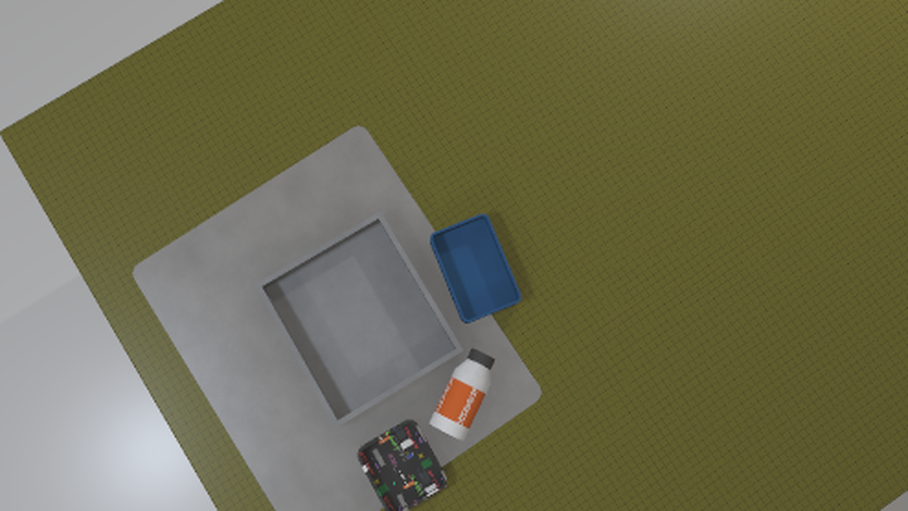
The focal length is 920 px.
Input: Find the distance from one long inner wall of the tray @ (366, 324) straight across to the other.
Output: 15.5 centimeters
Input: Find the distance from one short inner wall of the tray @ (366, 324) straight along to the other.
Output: 17.5 centimeters
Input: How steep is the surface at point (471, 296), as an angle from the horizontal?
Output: 0°
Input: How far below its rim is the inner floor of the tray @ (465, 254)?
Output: 2.0 centimeters
